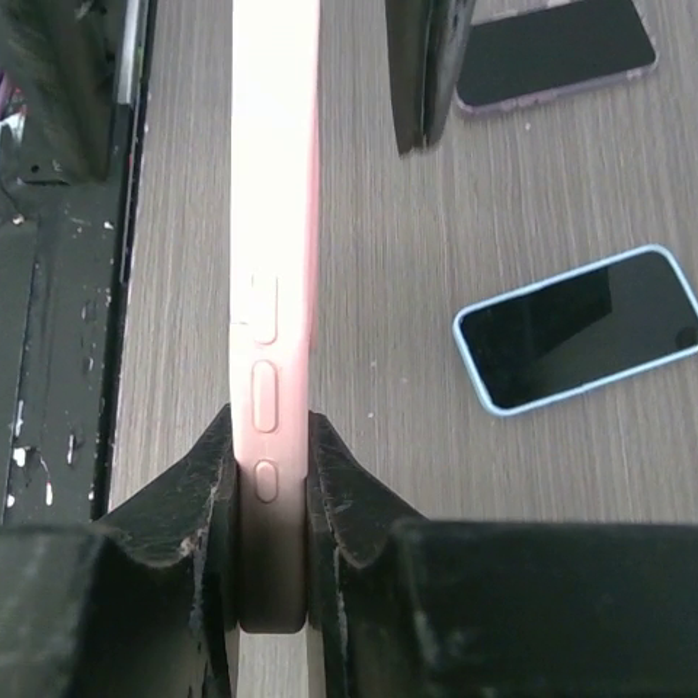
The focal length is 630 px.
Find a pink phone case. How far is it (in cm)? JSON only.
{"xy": [272, 218], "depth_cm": 9.3}
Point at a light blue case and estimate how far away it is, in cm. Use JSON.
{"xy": [649, 247], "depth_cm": 41.4}
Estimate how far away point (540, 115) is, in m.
0.46
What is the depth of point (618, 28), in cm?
45.8
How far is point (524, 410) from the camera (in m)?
0.40
